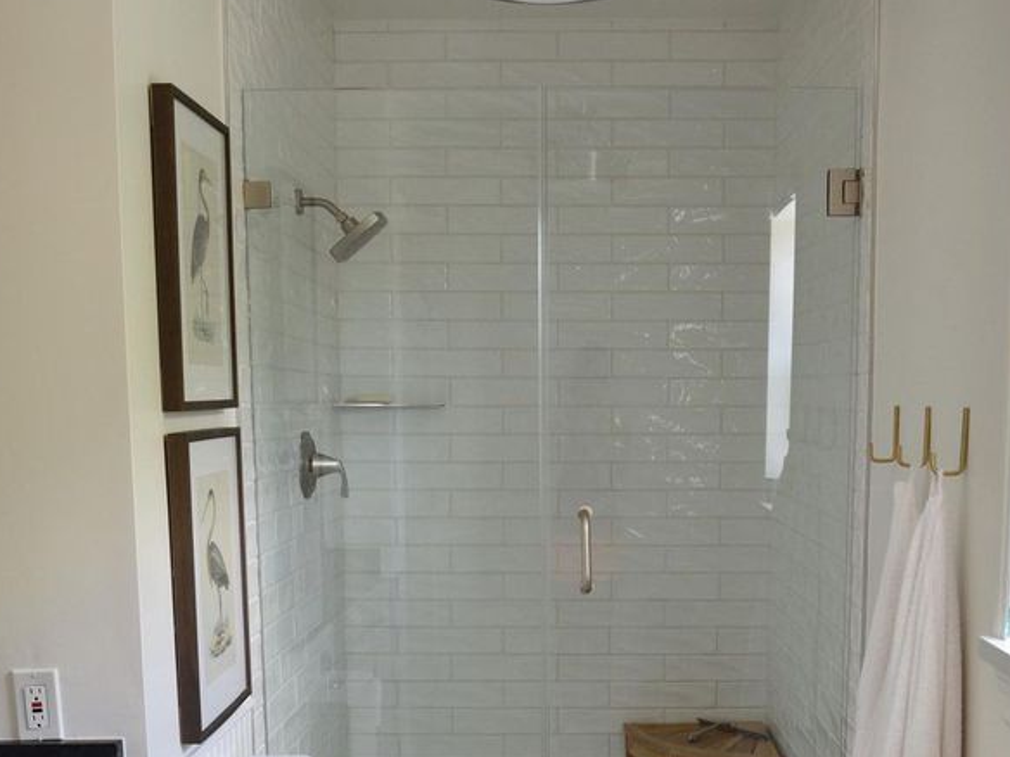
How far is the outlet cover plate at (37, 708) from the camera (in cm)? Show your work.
Edge pixels: (37, 668), (37, 740)
True size ≈ 12.0 cm
Size in pixels = 740 - 668 = 72 px
Focal length ≈ 1220 px
Depth = focal length × true size / size in pixels = 1220 × 12.0 / 72 = 203.3 cm
